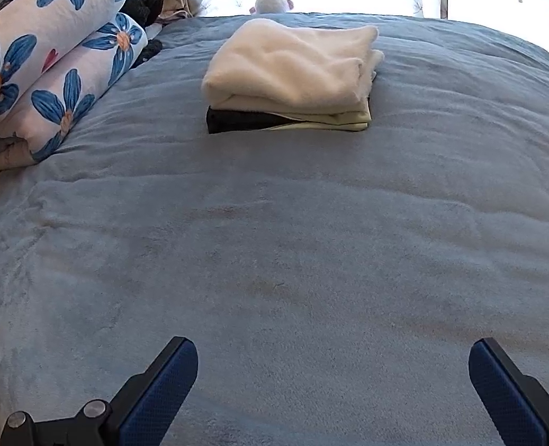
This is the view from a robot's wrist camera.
farther-by the surface at <408, 201> vs the surface at <105, 311> (centimeters) = 7
the surface at <358, 35> camera depth (centimeters) = 54
depth to the surface at <327, 317> (centimeters) = 28
depth to the surface at <108, 223> (centimeters) = 40
